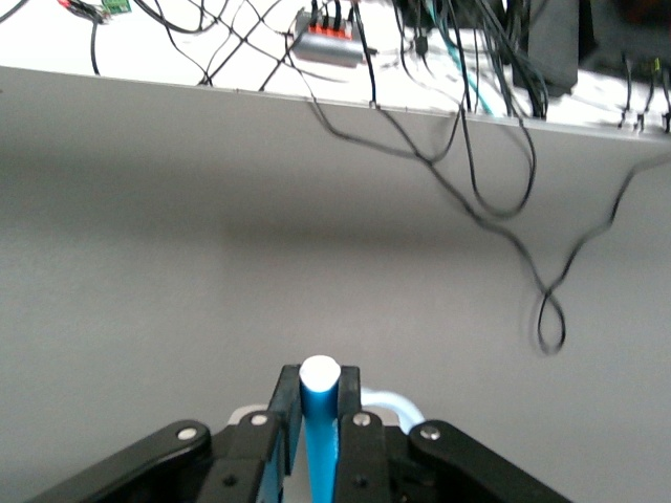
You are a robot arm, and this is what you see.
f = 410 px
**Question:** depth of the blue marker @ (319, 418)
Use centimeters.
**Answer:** 14.7cm.

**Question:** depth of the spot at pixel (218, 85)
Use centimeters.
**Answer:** 50.3cm.

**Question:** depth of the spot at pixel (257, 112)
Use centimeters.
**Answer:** 50.1cm.

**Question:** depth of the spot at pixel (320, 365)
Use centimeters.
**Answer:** 14.6cm.

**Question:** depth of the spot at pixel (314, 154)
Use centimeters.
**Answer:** 50.2cm.

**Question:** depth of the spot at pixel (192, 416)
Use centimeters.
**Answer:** 41.0cm.

